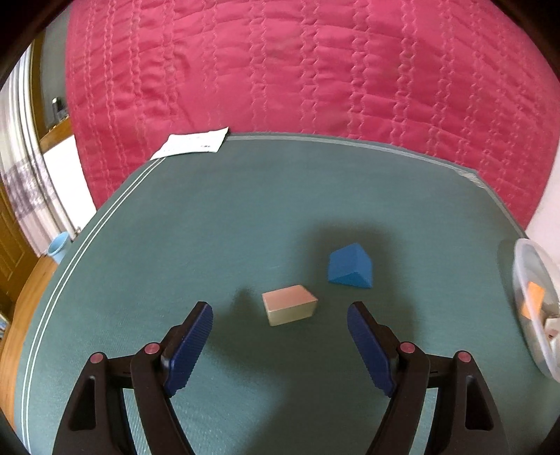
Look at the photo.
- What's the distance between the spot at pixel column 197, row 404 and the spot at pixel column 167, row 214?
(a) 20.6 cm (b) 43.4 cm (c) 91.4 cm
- a
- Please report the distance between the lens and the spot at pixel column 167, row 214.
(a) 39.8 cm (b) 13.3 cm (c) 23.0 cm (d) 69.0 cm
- c
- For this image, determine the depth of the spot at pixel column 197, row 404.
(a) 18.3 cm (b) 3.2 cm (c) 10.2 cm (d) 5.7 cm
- c
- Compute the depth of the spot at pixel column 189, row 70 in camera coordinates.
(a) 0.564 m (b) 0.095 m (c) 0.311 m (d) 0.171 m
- c
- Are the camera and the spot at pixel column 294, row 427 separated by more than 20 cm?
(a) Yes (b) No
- b
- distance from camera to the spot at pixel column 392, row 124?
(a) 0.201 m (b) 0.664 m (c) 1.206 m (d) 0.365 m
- d
